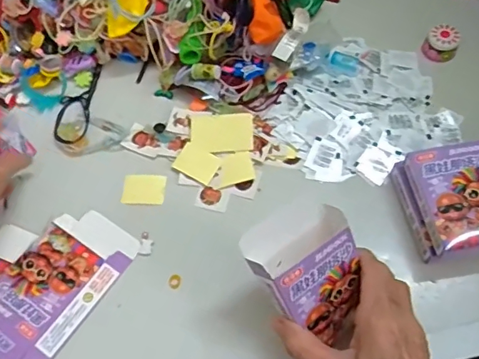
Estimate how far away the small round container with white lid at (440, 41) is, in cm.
50.3
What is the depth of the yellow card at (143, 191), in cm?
45.9
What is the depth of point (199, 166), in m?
0.464
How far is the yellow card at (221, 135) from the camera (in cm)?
47.2
